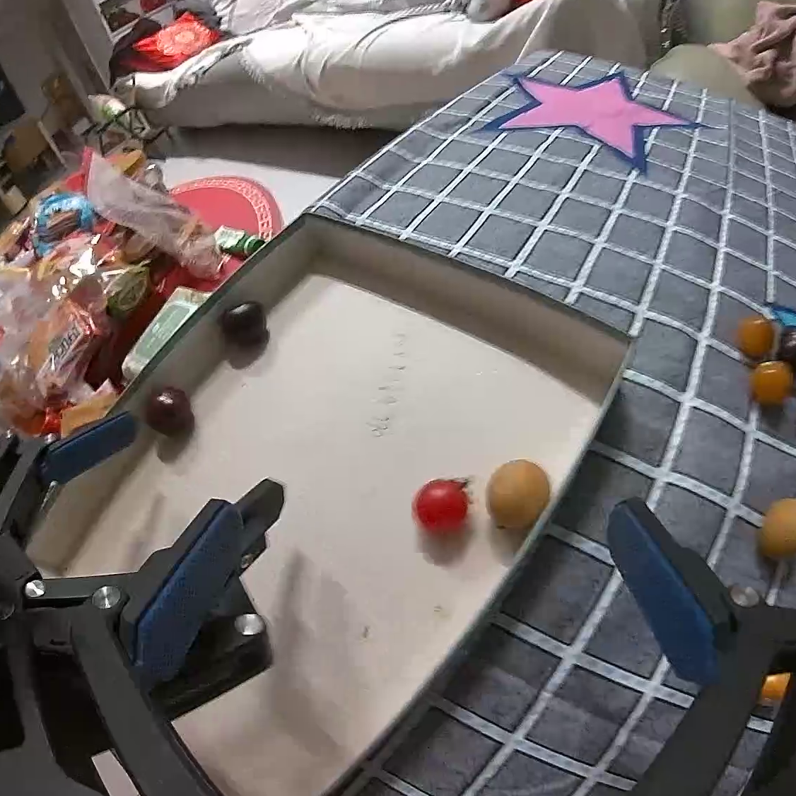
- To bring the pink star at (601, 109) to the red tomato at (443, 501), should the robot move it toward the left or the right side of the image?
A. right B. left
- B
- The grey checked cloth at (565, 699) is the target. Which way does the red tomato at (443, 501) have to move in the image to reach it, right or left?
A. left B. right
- B
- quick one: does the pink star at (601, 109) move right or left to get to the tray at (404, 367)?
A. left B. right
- A
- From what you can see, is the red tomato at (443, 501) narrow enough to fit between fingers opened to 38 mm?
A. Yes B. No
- A
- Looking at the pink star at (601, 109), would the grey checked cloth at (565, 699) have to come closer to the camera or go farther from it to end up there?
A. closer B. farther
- B
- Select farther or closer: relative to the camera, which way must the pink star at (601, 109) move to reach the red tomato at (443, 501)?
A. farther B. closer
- B
